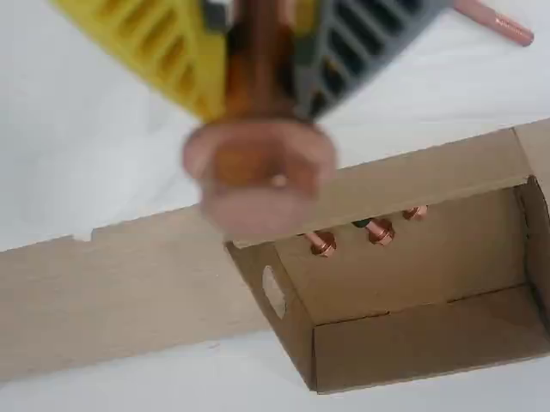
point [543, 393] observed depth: 34.8 cm
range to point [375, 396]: 36.7 cm
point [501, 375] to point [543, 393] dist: 3.6 cm
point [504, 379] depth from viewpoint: 36.3 cm
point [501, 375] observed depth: 36.6 cm
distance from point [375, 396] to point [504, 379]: 12.0 cm
